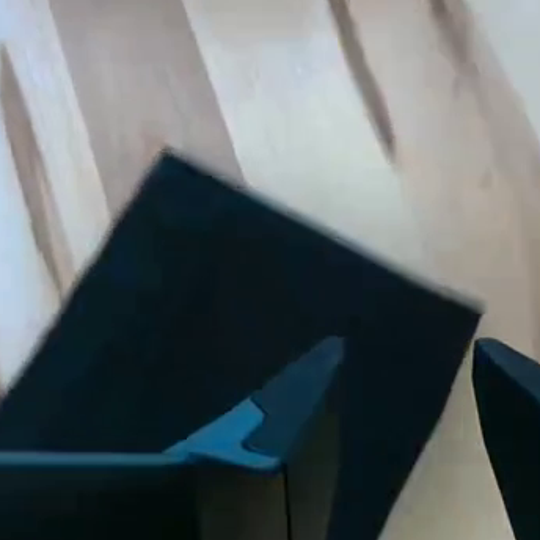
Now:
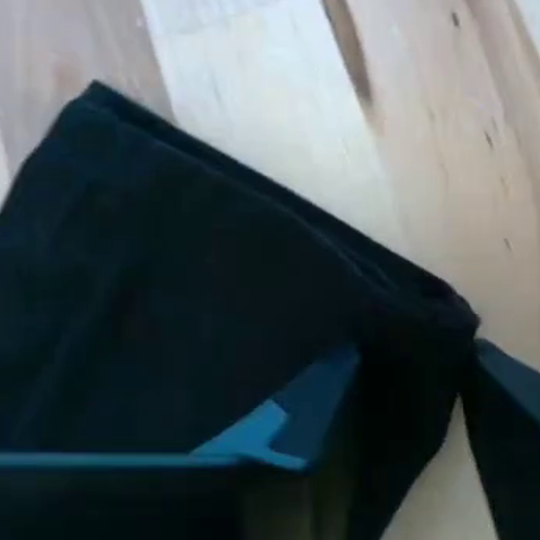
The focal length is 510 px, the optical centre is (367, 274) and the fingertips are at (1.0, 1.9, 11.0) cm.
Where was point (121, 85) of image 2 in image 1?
[197, 143]
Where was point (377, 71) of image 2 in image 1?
[397, 127]
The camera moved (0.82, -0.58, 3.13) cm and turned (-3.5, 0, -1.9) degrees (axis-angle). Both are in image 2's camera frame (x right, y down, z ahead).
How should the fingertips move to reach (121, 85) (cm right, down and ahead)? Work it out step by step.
Same point in image 1: (197, 143)
Lens distortion: small
With the camera's turn undone = (197, 143) rotated by (3.5, 0, 1.9) degrees = (199, 104)
Shift in x = 199 - 121 = 78 px
Pixels from centre = 199 - 367 = -168 px
Depth = (focal length * move right - pixels from centre * move ahead) / shift = (510 * 0.82 - (-168) * 3.13) / 78 = (418.2 - (-525.84)) / 78 = 944.04 / 78 = 12.1 cm
Right of the camera = (x - centre x) * depth / focal length = (121 - 367) * 12.1 / 510 = -5.8 cm
Down from the camera = (y - centre y) * depth / focal length = (85 - 274) * 12.1 / 510 = -4.5 cm
From the fingertips = (right, down, depth) - fingertips = (-5.8, -4.5, 12.1) - (1.0, 1.9, 11.0) = (-6.8, -6.4, 1.1) cm
Would closing now pinch that exact spot? no
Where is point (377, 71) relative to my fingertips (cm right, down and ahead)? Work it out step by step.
Same point in image 1: (397, 127)
Lens distortion: small
With the camera's turn undone = (397, 127) rotated by (3.5, 0, 1.9) degrees = (403, 94)
Shift in x = 403 - 377 = 26 px
Pixels from centre = 403 - 367 = 36 px
Depth = (focal length * move right - pixels from centre * move ahead) / shift = (510 * 0.82 - 36 * 3.13) / 26 = (418.2 - 112.68) / 26 = 305.52 / 26 = 11.8 cm
Right of the camera = (x - centre x) * depth / focal length = (377 - 367) * 11.8 / 510 = 0.2 cm
Down from the camera = (y - centre y) * depth / focal length = (71 - 274) * 11.8 / 510 = -4.7 cm
From the fingertips = (right, down, depth) - fingertips = (0.2, -4.7, 11.8) - (1.0, 1.9, 11.0) = (-0.8, -6.6, 0.8) cm
Would closing now pinch that exact spot? no
